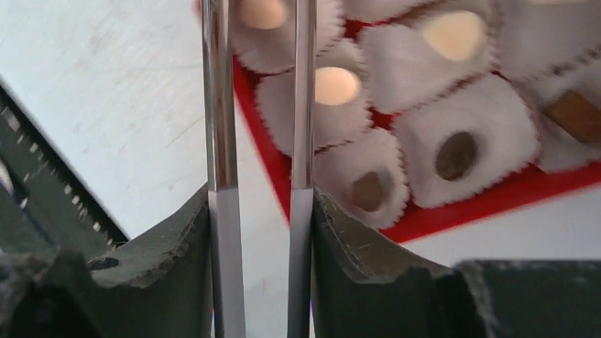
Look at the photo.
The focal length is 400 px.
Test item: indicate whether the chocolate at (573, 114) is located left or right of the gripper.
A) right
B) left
A
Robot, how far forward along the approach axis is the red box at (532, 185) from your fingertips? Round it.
2 in
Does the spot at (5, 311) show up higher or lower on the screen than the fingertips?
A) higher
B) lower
B
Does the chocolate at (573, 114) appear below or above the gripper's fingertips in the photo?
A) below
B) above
B
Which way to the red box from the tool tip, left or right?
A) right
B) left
A
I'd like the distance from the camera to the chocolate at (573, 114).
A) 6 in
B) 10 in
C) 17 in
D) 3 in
B
